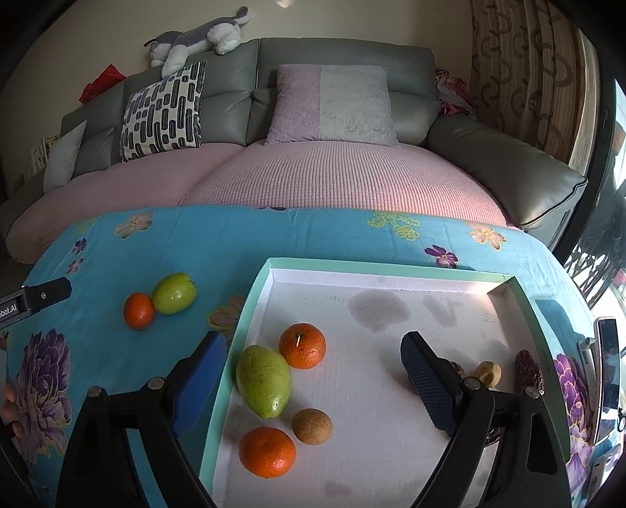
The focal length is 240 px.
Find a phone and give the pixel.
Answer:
(607,371)

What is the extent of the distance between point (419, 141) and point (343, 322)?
0.864 metres

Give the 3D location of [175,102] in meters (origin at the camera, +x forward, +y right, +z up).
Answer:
(0.622, -0.506, 0.620)

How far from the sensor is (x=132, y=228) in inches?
13.07

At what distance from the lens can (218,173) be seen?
1.677 feet

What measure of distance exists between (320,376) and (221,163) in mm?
713

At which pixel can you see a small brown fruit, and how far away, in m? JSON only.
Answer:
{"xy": [312, 426], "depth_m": 0.127}

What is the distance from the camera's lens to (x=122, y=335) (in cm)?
19.0

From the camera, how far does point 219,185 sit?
45.2 centimetres

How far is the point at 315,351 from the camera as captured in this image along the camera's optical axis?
16.7 cm

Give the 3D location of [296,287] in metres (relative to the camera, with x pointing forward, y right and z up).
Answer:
(0.245, -0.016, -0.019)

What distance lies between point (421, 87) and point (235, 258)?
1054mm

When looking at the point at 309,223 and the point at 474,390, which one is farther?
the point at 309,223

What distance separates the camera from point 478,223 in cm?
35.3

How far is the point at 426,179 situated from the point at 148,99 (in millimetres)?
1023

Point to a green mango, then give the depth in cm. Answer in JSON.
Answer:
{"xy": [264, 381], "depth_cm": 13.9}

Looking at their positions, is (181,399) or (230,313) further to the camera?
(230,313)

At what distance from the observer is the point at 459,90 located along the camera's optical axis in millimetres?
732

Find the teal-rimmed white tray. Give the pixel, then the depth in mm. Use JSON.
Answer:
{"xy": [391, 269], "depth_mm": 230}

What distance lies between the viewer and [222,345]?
105mm

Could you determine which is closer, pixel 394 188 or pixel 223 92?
pixel 394 188

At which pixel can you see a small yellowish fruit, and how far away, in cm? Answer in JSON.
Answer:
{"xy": [488, 373], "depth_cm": 14.4}
